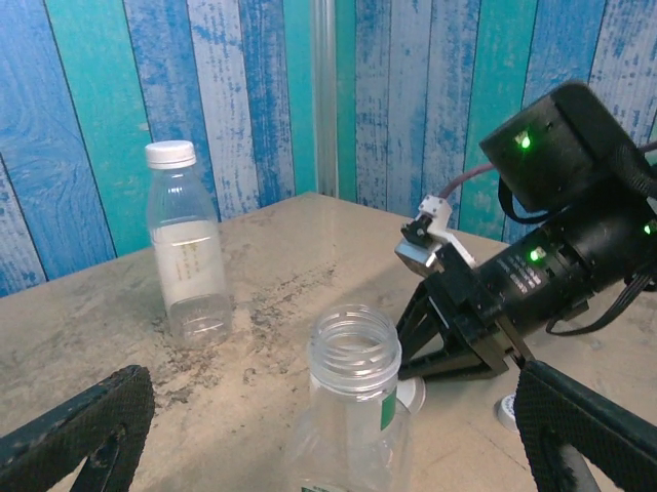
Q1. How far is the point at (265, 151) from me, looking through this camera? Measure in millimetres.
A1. 781 mm.

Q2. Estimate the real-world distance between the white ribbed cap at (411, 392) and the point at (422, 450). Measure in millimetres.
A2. 43 mm.

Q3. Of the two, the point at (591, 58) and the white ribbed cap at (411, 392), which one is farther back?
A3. The point at (591, 58).

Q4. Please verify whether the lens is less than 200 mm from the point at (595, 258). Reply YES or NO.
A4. NO.

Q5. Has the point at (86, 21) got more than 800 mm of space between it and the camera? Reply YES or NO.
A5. NO.

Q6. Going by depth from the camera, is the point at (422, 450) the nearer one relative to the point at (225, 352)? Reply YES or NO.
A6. YES.

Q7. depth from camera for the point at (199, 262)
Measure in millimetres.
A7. 369 mm.

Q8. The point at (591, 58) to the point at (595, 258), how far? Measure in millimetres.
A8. 420 mm.

